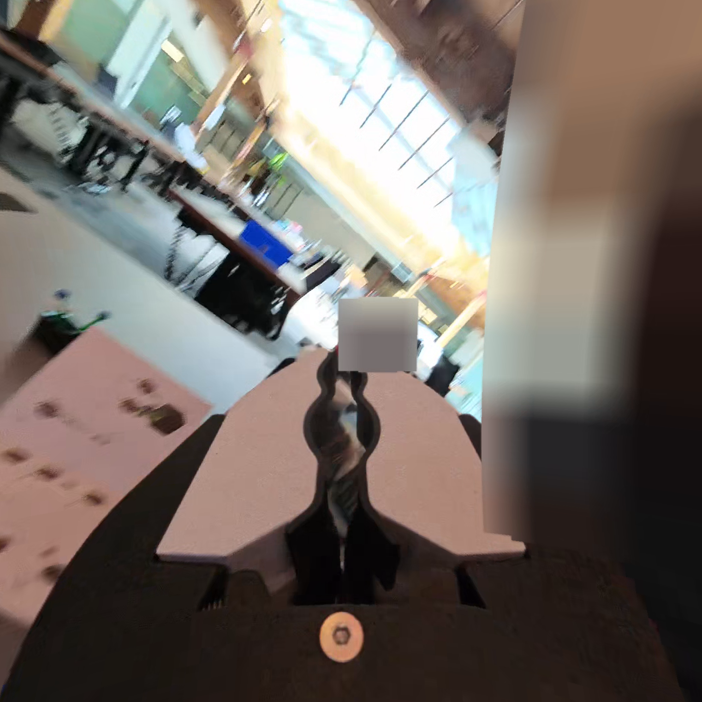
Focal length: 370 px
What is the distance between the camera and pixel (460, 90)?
387.3 centimeters
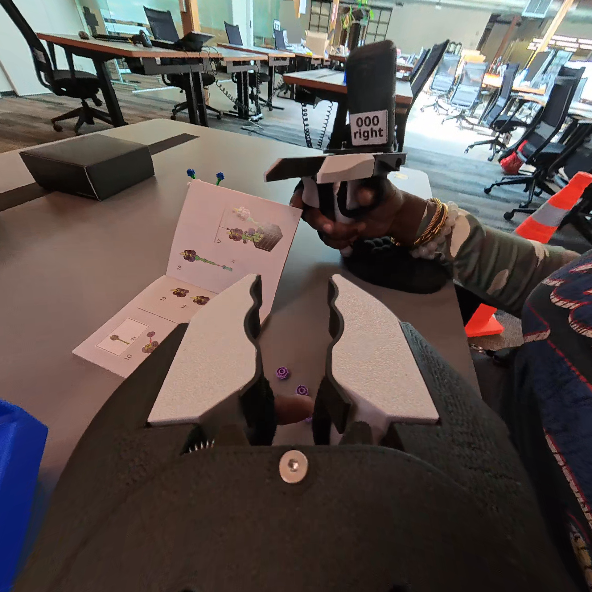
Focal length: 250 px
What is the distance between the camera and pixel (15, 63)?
321.3 centimeters
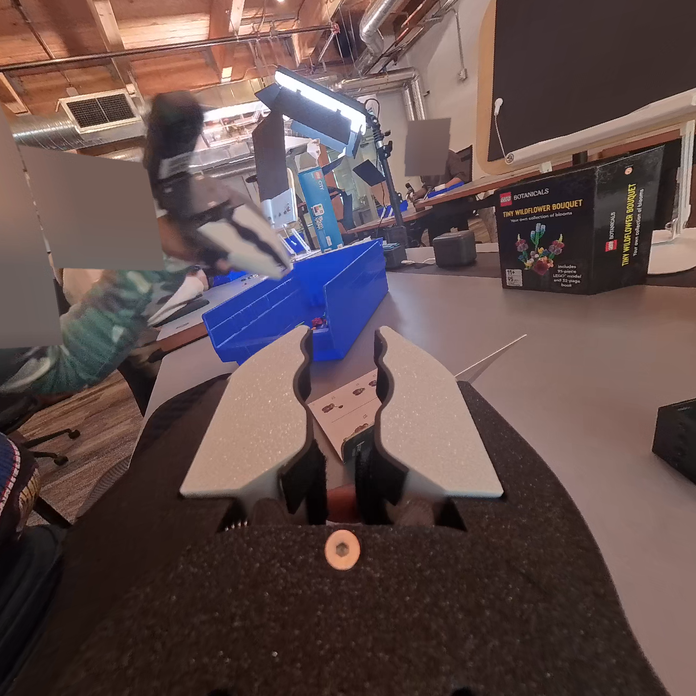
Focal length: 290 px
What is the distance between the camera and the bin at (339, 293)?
36.9 centimeters
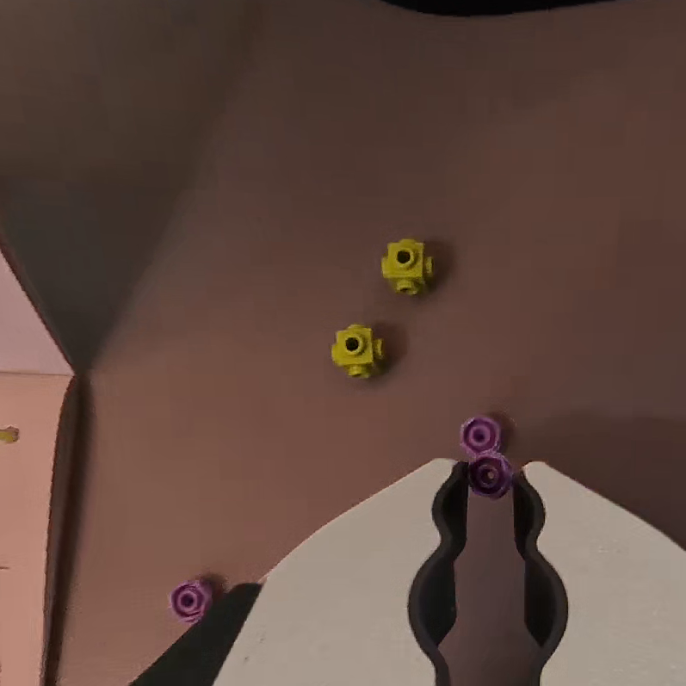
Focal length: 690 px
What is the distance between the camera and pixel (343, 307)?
17.9 centimeters
